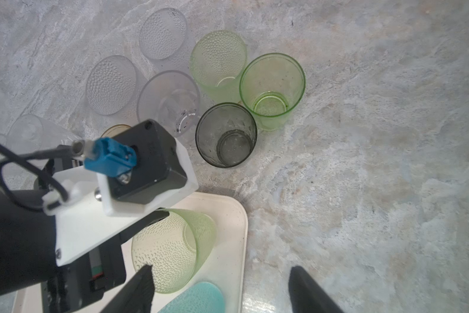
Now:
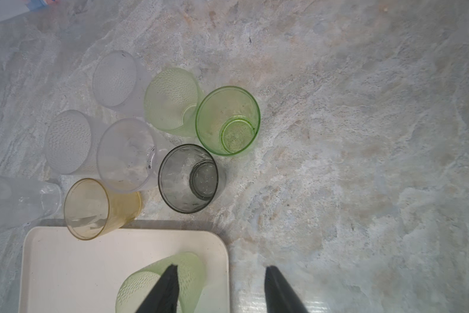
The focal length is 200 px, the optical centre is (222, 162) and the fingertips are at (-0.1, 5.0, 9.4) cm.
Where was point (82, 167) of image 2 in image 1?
[120, 111]
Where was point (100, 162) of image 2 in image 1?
[140, 109]
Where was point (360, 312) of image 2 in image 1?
[371, 291]
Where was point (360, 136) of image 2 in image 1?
[389, 126]
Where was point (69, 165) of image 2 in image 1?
[108, 108]
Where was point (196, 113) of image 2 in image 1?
[241, 75]
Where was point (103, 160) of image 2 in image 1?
[143, 107]
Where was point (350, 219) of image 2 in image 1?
[371, 202]
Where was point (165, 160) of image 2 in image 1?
[204, 115]
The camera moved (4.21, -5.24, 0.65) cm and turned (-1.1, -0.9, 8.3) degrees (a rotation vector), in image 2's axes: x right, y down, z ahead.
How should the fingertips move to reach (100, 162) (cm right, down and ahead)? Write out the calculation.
Same point in image 1: (140, 109)
Lens distortion: small, but non-square pixels can throw off triangulation
Depth ~ 24.7 cm
Right of the camera = (x - centre x) * depth / focal length = (100 - 222) * 24.7 / 200 = -15.1 cm
Down from the camera = (y - centre y) * depth / focal length = (162 - 162) * 24.7 / 200 = 0.0 cm
Offset = (right, down, depth) - fingertips = (-15.1, 0.0, 24.7) - (-0.1, 5.0, 9.4) = (-15.0, -5.0, 15.3) cm
Would the fingertips close on that exact spot? no
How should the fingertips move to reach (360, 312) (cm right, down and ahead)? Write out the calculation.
Same point in image 1: (371, 291)
Lens distortion: small
Corrected for the turn = (371, 291) rotated by (1.1, 0.9, -8.3) degrees = (391, 264)
Shift in y = 264 - 312 = -48 px
Pixels from centre = 264 - 162 = 102 px
Depth = (focal length * move down - pixels from centre * move ahead) / shift = (200 * (-5.24) - 102 * 0.65) / (-48) = (-1048 - 66.3) / (-48) = -1114.3 / (-48) = 23.2 cm
Right of the camera ~ 16.1 cm
Down from the camera ~ 16.3 cm
Offset = (right, down, depth) - fingertips = (16.1, 16.3, 23.2) - (-0.1, 5.0, 9.4) = (16.2, 11.3, 13.8) cm
Would the fingertips close on that exact spot? no
